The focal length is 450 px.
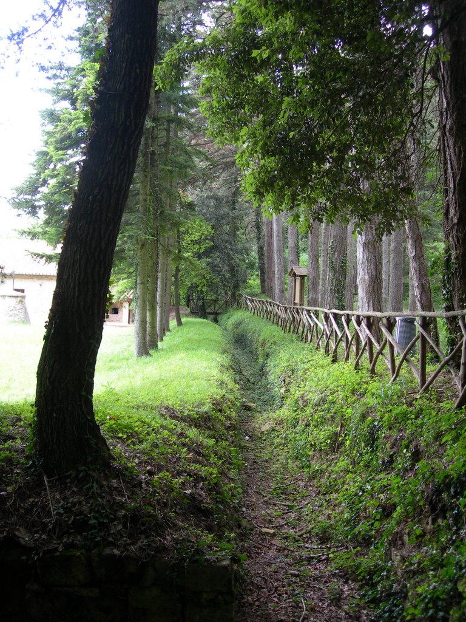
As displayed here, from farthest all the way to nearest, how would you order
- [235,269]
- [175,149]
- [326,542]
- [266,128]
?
[235,269]
[175,149]
[266,128]
[326,542]

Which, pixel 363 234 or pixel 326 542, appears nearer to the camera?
pixel 326 542

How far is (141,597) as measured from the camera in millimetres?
3654

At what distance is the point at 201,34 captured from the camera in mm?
12539

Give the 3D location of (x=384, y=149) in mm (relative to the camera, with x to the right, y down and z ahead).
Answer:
(2222, -2373, 6602)

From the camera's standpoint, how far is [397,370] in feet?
20.4

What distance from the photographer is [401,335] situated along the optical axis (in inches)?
297

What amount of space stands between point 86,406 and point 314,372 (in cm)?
582

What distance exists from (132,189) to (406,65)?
36.3 ft

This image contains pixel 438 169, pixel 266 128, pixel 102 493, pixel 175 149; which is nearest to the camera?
pixel 102 493

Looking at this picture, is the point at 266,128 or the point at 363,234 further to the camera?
the point at 363,234

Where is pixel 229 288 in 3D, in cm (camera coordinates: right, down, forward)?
(-23, -160, 3159)

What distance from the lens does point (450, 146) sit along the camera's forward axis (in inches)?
232

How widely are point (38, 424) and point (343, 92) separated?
17.7 feet

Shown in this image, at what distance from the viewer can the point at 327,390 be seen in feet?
25.3

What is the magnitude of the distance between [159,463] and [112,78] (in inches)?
155

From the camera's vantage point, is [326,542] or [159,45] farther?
[159,45]

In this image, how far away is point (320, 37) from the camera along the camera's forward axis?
18.3 ft

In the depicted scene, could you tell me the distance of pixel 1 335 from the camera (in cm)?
2069

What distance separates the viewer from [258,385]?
1289 centimetres

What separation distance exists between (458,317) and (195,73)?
14.3 m

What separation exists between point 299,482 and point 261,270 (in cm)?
2701

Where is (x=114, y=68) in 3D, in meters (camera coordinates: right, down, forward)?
(-1.09, -2.24, 4.16)
